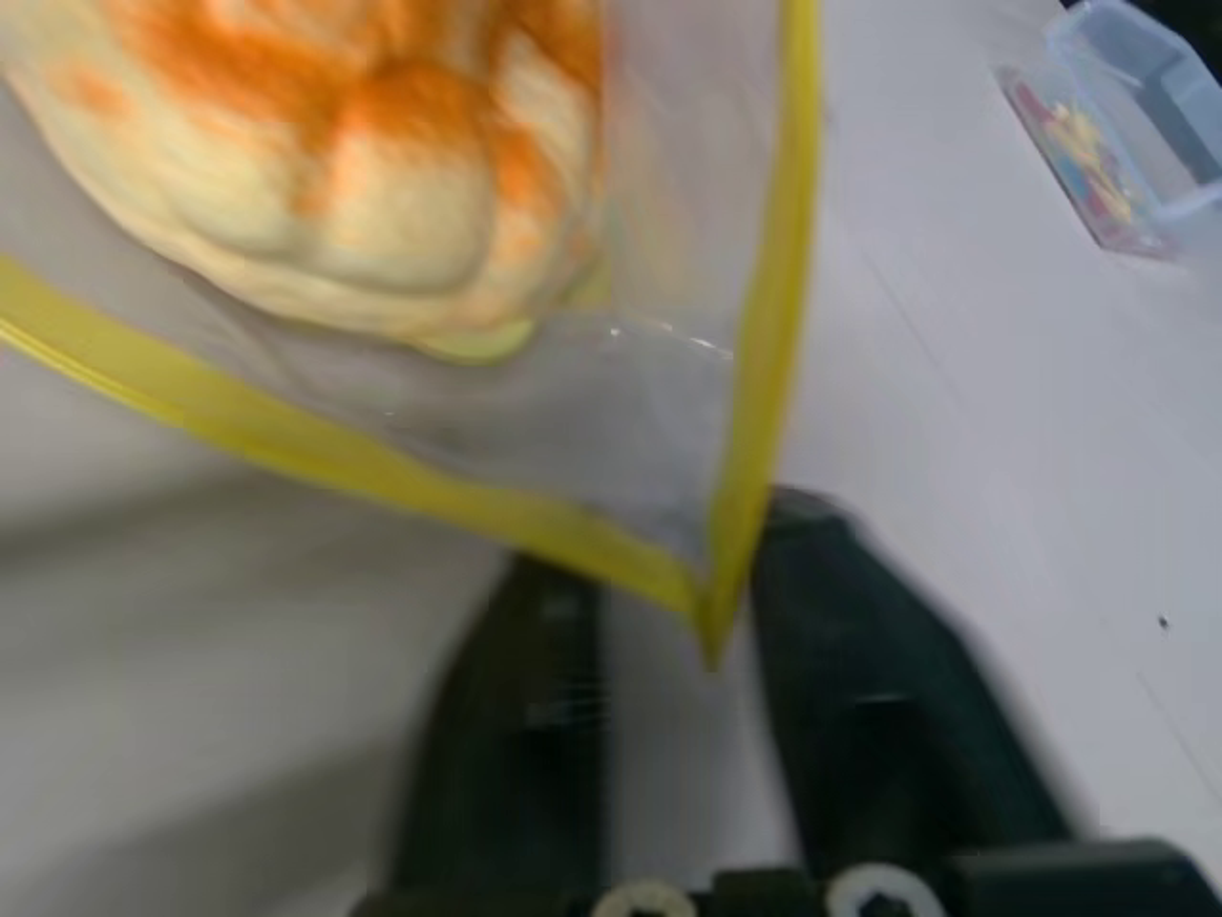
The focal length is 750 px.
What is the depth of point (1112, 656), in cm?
16.2
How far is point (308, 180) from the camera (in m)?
0.073
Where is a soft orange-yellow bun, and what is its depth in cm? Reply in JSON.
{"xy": [371, 167], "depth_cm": 7.4}
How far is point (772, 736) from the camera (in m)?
0.071
